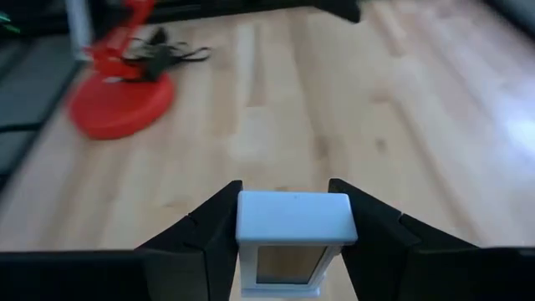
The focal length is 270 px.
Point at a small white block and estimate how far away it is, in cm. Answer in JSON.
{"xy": [292, 219], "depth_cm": 8.7}
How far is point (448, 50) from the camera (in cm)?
41.5
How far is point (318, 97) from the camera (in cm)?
37.6
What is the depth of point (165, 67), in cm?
39.6
